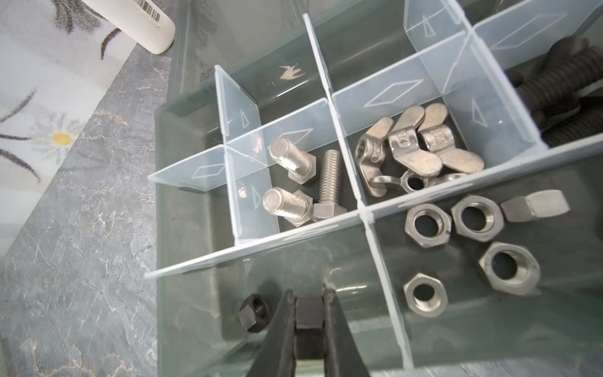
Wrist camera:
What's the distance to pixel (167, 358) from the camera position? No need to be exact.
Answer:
0.13 meters
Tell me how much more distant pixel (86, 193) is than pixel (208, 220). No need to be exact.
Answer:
0.09 meters
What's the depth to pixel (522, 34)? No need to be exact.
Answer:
0.11 meters
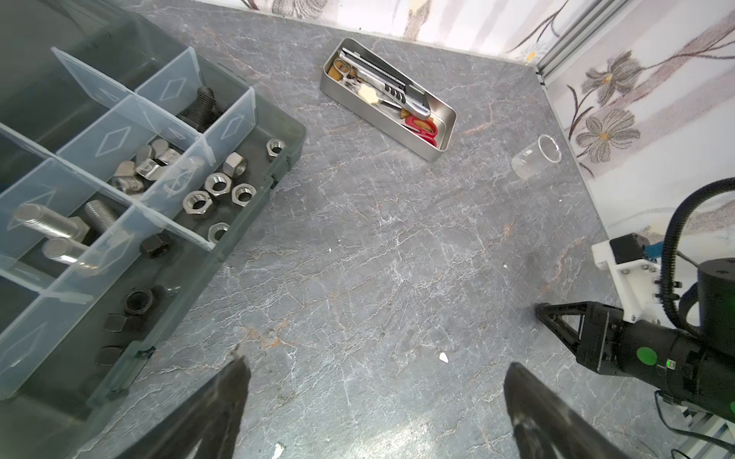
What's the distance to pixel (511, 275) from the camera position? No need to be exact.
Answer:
0.38 meters
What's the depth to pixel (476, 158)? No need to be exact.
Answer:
0.43 meters
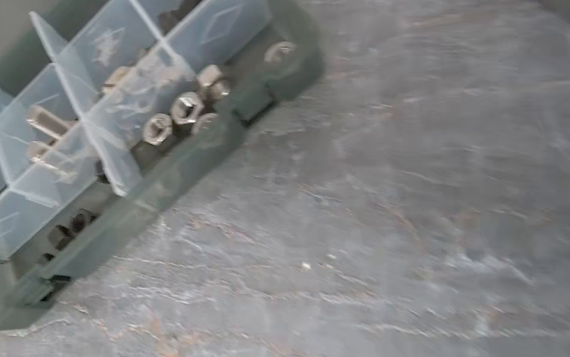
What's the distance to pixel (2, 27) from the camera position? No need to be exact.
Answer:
0.39 meters
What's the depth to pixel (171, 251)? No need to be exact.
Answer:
0.27 meters
